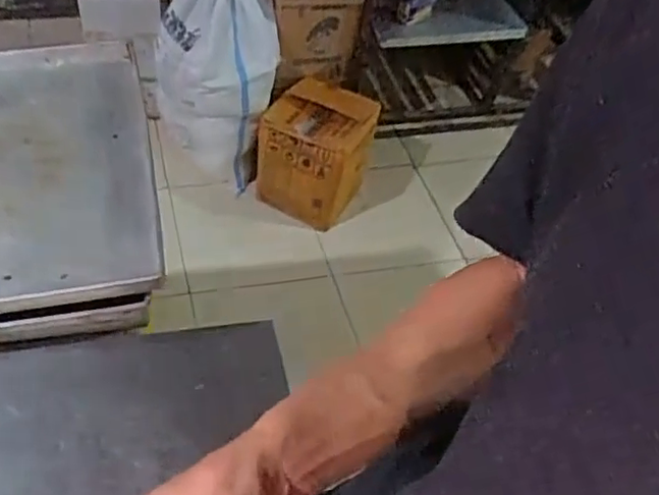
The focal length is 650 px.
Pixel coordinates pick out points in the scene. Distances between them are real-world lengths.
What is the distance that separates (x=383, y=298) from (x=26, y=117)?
1.231 metres

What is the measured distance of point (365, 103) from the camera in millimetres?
1976

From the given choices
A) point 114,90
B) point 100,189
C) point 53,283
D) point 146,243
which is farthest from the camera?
point 114,90

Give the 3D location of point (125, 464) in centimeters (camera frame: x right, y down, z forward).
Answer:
(-18.5, 19.8, 57.3)

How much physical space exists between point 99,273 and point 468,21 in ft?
5.699

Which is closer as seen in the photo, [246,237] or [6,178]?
[6,178]

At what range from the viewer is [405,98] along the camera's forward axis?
88.86 inches

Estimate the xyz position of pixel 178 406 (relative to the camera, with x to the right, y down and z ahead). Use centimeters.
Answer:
(-14.5, 15.3, 61.2)

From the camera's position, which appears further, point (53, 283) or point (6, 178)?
point (6, 178)

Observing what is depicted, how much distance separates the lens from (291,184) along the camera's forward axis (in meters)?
1.997

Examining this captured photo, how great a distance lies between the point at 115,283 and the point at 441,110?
6.314 ft

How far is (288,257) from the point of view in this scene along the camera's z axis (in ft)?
6.154

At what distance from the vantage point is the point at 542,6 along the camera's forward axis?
2257 millimetres

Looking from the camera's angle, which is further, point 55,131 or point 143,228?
point 55,131

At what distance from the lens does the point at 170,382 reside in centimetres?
62.3

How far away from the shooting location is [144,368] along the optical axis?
62.7 cm

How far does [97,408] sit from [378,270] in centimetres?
137.8

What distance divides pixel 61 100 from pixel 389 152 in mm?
1546

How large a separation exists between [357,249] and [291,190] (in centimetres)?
27.2

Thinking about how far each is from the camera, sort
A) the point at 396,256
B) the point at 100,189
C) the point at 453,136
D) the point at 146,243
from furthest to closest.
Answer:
the point at 453,136 → the point at 396,256 → the point at 100,189 → the point at 146,243

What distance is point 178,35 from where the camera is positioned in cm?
178.3

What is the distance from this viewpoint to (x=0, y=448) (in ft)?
1.819

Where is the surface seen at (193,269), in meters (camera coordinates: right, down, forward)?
(-0.378, 0.060, 1.770)
